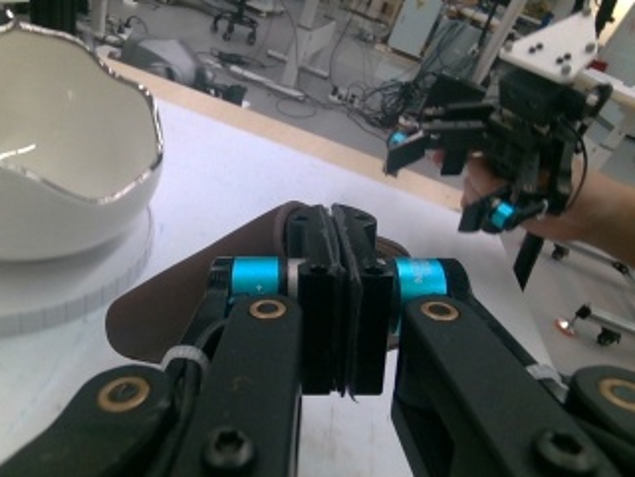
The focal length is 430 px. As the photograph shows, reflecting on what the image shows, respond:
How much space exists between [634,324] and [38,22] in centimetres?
214.4

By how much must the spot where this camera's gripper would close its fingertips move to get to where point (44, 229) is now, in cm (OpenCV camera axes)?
(-12.6, -1.2, 7.3)

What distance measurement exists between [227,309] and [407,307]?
1.31 inches

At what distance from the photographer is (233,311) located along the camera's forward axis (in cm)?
6.9

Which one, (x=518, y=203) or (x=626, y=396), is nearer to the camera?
(x=626, y=396)

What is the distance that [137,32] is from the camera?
97.25 inches

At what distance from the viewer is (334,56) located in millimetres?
3451

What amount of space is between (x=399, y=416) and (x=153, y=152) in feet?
0.726

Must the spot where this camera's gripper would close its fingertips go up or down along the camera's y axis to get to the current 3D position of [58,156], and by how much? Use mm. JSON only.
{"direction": "up", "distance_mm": 59}

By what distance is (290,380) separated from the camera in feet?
0.184

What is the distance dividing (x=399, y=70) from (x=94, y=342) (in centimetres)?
369.1

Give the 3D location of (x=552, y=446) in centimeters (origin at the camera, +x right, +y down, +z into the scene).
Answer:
(2.5, 2.2, 4.7)

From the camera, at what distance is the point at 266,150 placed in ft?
1.503

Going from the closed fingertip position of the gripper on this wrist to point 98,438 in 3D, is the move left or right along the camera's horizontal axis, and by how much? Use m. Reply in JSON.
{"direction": "left", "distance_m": 0.027}

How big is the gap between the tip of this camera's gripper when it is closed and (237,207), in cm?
25.6

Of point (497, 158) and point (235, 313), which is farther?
point (497, 158)

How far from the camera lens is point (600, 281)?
2036 mm

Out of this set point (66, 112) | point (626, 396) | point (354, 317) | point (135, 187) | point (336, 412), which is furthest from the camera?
point (66, 112)

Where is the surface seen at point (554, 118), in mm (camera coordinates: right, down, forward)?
(163, -83, 306)

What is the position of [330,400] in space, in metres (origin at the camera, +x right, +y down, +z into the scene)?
(0.007, 0.089, 0.236)

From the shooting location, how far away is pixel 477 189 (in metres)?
0.369

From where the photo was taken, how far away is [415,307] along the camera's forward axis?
0.239ft

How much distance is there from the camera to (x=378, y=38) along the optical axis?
4.341 m

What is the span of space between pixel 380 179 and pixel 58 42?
1.206ft

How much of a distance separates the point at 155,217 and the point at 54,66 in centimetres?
11.5

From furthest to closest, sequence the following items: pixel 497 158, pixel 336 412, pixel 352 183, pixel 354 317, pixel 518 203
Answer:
pixel 352 183 > pixel 497 158 > pixel 518 203 > pixel 336 412 > pixel 354 317

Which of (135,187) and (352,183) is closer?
(135,187)
